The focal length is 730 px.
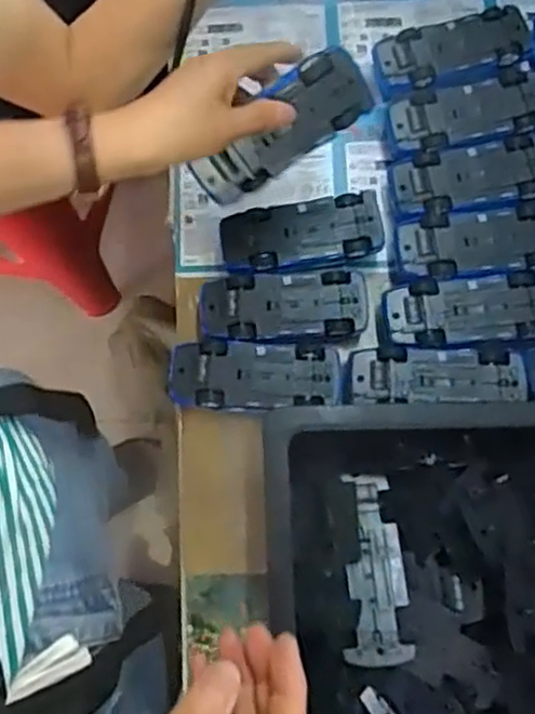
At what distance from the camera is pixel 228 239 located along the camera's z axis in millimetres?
587

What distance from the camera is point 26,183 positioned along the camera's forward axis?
1.316ft

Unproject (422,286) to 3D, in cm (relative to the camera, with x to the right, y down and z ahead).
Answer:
(12.1, -5.8, 58.3)

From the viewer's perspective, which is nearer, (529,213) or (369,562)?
(369,562)

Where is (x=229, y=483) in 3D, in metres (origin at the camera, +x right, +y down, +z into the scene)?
(-0.032, 0.098, 0.603)

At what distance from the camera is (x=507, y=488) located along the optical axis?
0.521 m

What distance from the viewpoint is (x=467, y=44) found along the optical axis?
0.616m

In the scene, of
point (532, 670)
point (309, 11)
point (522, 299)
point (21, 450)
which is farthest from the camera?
point (309, 11)

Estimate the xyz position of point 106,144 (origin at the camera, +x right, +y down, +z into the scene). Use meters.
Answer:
(-0.093, -0.123, 0.405)

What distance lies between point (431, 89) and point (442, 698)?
457 millimetres

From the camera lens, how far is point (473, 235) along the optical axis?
589 mm

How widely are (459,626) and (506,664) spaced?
0.033 metres

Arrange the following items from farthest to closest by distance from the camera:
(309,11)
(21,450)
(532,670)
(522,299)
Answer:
(309,11), (522,299), (532,670), (21,450)

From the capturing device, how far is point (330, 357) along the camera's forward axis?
56.9cm

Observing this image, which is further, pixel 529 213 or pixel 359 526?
pixel 529 213

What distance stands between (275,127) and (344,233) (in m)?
0.138

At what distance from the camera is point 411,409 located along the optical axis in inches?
20.30

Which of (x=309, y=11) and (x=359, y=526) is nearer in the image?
(x=359, y=526)

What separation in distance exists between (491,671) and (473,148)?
1.256ft

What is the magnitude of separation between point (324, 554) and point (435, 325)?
191 millimetres

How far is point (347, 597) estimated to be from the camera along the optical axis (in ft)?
1.702

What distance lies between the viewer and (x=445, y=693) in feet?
1.707

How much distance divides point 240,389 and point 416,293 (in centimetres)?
15.8
